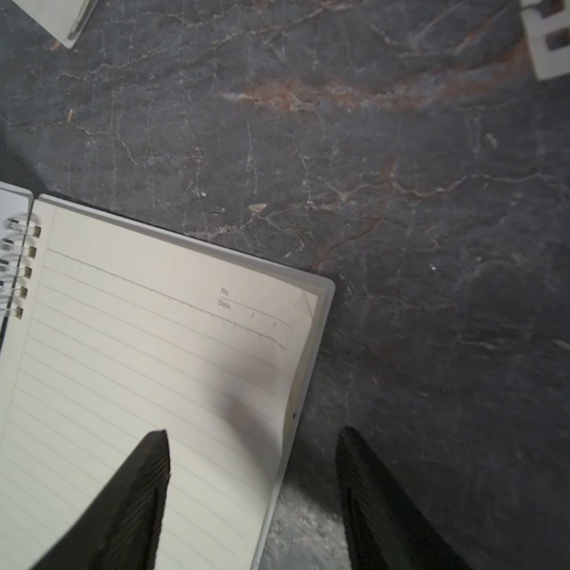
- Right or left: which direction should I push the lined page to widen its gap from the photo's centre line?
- left
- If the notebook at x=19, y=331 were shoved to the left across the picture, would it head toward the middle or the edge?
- the edge
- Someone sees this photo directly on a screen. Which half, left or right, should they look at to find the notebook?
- left
